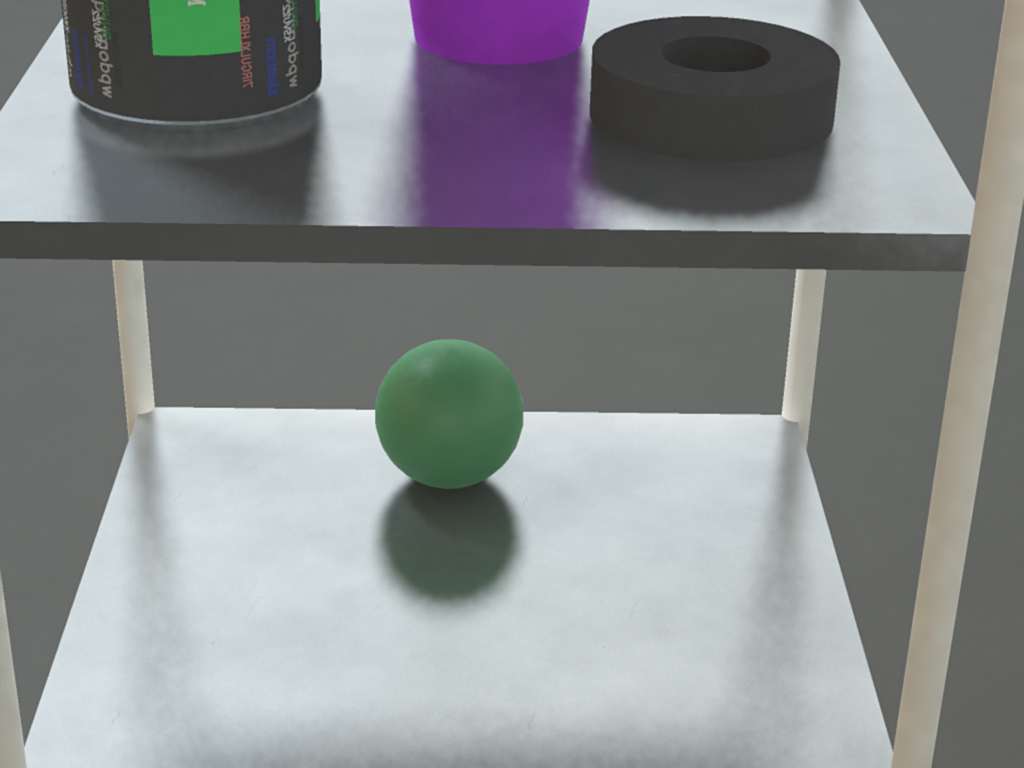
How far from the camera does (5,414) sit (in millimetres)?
1156

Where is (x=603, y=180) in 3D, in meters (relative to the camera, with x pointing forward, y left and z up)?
(0.503, -0.025, 0.055)

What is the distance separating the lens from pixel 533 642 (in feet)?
2.070

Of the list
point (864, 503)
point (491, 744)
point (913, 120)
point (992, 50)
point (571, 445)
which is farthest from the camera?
point (992, 50)

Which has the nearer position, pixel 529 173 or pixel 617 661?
pixel 529 173

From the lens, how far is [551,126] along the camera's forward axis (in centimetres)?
53.8

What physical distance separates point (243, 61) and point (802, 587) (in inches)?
11.04

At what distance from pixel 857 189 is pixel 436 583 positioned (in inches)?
9.23

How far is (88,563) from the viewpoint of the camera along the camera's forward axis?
0.667m

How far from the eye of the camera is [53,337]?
1248 mm

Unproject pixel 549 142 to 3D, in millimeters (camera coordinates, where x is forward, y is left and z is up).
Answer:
(527, -11, 68)

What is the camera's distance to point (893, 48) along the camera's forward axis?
1.816m

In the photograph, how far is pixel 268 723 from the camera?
59.1 cm

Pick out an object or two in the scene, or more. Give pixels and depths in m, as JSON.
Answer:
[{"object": "ball", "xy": [449, 414], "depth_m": 0.681}]

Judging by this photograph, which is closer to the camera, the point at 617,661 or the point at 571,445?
the point at 617,661

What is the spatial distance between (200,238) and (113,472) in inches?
25.53

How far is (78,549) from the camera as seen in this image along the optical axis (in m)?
1.026

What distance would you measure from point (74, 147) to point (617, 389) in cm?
71.1
